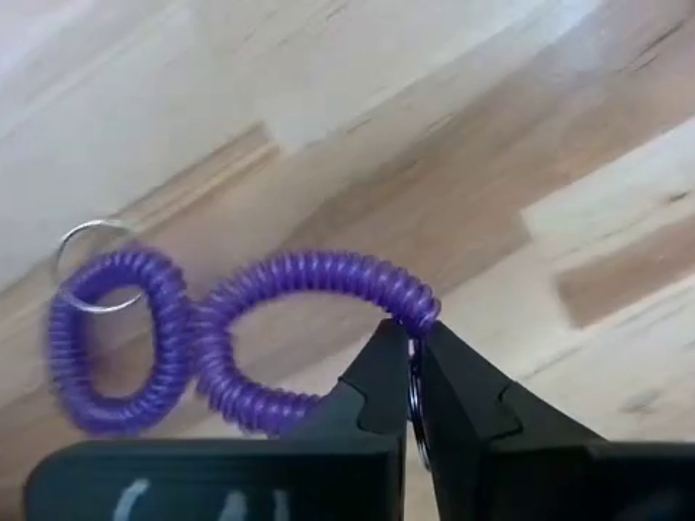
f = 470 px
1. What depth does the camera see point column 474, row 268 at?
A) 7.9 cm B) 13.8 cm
B
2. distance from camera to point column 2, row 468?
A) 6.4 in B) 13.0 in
A
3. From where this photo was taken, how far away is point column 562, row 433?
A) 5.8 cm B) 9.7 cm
A
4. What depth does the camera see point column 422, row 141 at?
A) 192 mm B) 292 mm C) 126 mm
C
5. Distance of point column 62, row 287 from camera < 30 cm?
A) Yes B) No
A
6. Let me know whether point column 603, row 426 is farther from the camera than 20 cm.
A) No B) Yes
A
